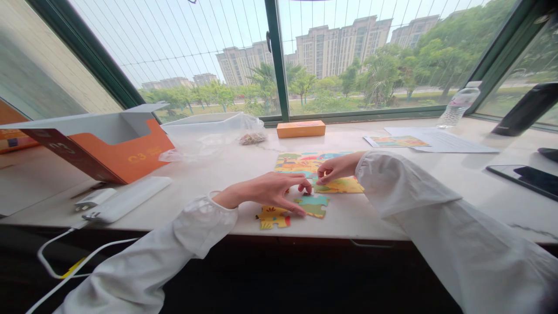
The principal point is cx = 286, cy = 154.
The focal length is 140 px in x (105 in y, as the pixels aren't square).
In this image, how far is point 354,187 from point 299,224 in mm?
159

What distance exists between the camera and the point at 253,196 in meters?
0.251

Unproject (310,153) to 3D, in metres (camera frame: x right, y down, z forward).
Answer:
(0.087, -0.006, 0.491)

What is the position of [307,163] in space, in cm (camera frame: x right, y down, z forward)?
(6.5, 3.6, 43.0)

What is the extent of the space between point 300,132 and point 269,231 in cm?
51.8

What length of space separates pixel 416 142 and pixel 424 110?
52.0cm

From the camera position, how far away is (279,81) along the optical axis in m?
0.668

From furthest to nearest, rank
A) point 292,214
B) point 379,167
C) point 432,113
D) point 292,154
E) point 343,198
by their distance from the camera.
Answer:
1. point 432,113
2. point 292,154
3. point 343,198
4. point 292,214
5. point 379,167

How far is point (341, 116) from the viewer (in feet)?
2.654

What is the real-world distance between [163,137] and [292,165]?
18.78 inches

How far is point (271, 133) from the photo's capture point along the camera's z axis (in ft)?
2.427

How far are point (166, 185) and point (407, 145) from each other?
778mm

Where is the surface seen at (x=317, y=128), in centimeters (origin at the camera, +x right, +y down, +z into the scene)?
(14.2, -16.0, 63.4)

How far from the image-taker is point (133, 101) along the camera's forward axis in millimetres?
789

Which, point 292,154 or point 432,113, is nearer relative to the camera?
point 292,154

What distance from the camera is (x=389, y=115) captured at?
2.632 feet

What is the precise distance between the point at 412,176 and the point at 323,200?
0.161m

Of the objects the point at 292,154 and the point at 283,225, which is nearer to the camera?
the point at 283,225

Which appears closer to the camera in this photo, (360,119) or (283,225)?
(283,225)

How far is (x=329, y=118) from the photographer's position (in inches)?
32.03

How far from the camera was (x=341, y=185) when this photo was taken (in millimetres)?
320

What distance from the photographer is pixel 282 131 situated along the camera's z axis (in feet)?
2.099

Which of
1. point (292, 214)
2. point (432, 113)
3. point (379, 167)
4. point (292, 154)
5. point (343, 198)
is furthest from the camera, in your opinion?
point (432, 113)
